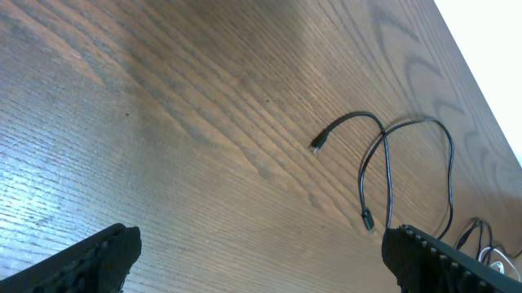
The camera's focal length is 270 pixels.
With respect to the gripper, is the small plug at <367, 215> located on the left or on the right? right
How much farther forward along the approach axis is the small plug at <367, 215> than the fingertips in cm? 23.2
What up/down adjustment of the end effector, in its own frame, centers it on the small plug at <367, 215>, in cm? down 18.7
